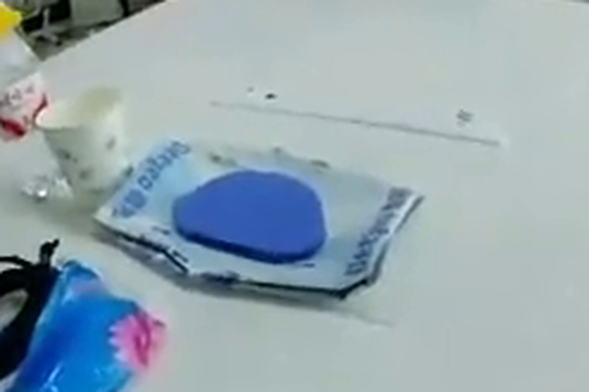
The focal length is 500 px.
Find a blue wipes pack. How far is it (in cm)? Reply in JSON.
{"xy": [226, 215], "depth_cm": 34.8}
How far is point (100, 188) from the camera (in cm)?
38.8
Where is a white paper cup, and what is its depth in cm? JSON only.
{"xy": [84, 129], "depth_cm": 35.8}
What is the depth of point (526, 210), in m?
0.318
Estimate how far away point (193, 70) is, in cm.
64.0
